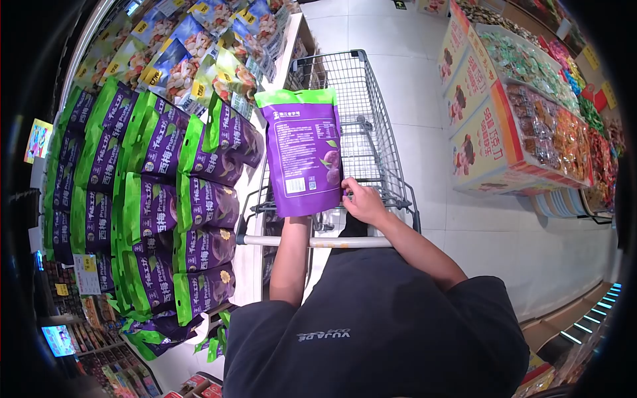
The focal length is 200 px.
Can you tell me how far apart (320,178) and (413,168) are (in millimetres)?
1239

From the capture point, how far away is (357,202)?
1.492 feet

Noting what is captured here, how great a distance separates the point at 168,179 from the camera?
0.500 meters

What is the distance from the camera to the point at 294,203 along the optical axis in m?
0.438

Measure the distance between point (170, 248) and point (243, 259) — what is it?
0.292 m

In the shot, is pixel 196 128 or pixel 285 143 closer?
pixel 285 143

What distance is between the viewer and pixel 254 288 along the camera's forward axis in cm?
67.9

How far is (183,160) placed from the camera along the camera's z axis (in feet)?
1.658

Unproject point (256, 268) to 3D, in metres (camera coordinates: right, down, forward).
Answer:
(-0.234, 0.243, 0.696)

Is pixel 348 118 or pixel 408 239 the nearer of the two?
pixel 408 239

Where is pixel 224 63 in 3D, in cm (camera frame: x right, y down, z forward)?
(-32.2, -47.0, 51.0)

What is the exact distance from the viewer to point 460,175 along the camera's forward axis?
114.4 centimetres

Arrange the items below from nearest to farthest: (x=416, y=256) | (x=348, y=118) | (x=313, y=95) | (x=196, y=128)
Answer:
1. (x=416, y=256)
2. (x=313, y=95)
3. (x=196, y=128)
4. (x=348, y=118)

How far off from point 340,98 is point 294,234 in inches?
33.80

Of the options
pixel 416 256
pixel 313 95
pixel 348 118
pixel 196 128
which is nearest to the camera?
pixel 416 256

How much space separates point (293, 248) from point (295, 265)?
1.60 inches

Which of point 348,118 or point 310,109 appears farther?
point 348,118

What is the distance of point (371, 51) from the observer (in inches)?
59.24

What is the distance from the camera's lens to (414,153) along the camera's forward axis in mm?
1431

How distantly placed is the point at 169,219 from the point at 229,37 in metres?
0.721

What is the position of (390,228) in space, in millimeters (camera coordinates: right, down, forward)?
(156, 58, 437)

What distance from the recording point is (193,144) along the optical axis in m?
0.526

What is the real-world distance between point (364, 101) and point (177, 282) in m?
1.156
